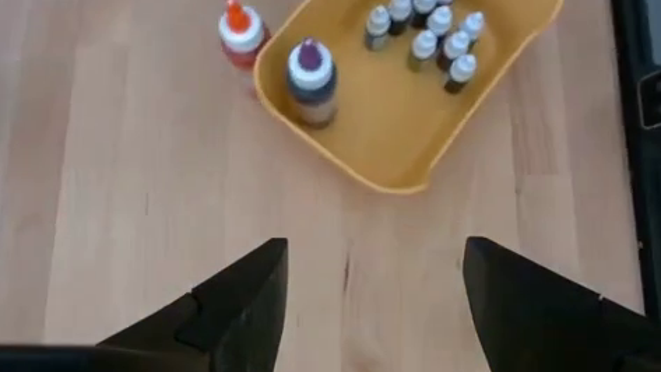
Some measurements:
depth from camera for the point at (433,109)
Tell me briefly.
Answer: The range from the camera to the point at (433,109) is 39 cm.
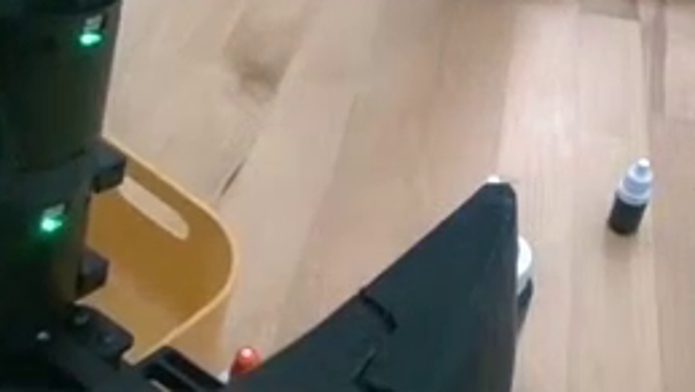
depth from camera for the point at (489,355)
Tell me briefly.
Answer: The range from the camera to the point at (489,355) is 8 cm.
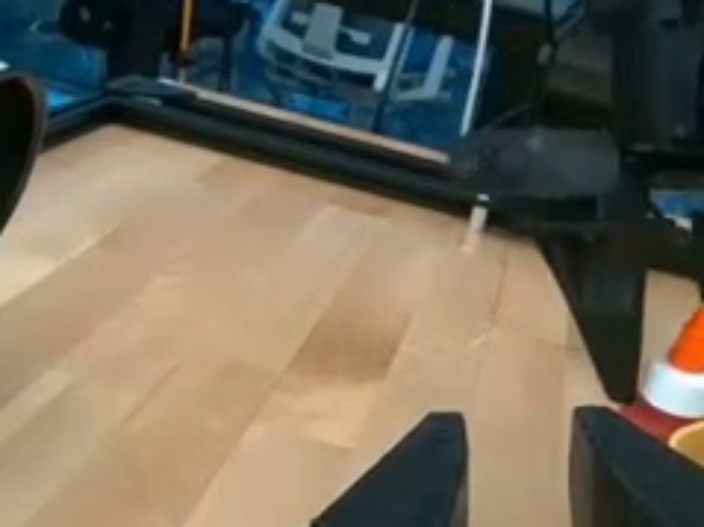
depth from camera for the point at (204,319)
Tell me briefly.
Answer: The range from the camera to the point at (204,319) is 52 cm.
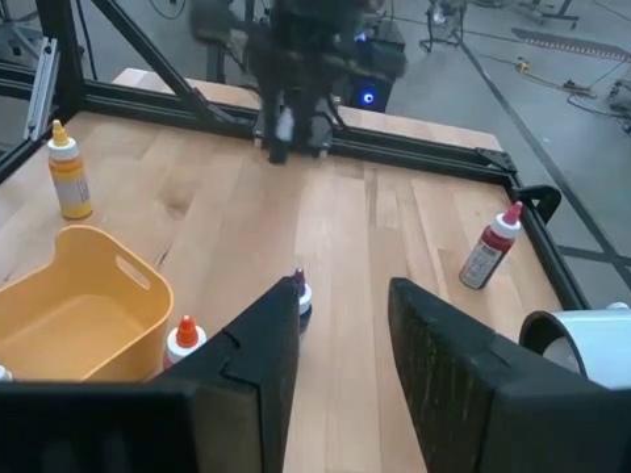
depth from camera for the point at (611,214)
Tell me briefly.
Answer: The range from the camera to the point at (611,214) is 244 cm.
